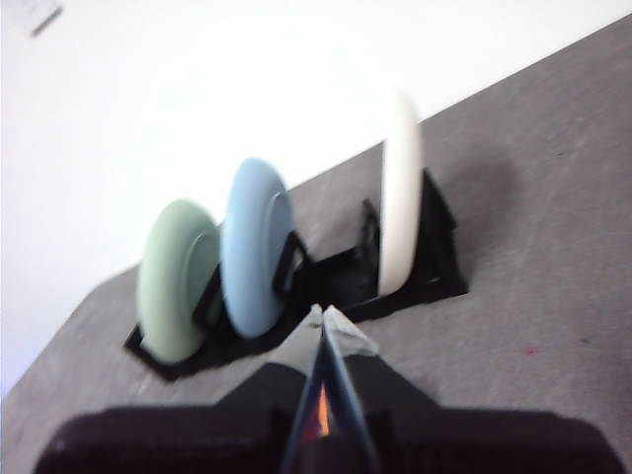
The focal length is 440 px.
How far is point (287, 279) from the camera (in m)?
0.501
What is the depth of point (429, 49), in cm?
70.9
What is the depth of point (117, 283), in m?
1.015
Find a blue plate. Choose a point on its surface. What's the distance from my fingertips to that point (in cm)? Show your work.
Where the fingertips would meet: at (323, 321), depth ≈ 13.4 cm
Blue plate: at (258, 226), depth ≈ 41.6 cm
Forward = object depth − fingertip depth = 41.6 − 13.4 = 28.2 cm
Right of the fingertips ≈ -6.1 cm
Down from the fingertips ≈ -3.4 cm
Distance = √(forward² + right² + down²) = √(28.2² + (-6.1)² + (-3.4)²) = 29.1 cm
